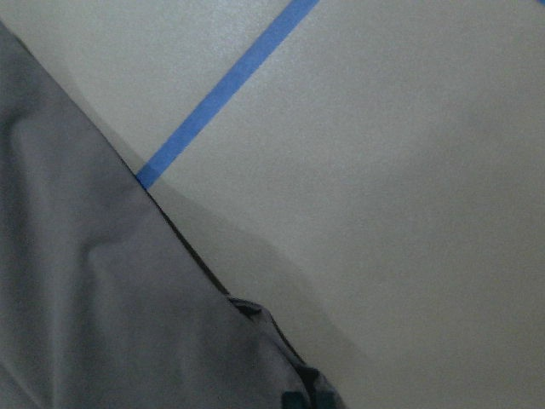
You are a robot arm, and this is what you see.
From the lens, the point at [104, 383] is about 18.2 centimetres away.
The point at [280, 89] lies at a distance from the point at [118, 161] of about 8.6 centimetres.
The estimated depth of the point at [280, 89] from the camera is 18.3 centimetres.
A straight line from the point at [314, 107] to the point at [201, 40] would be 6.7 centimetres long.
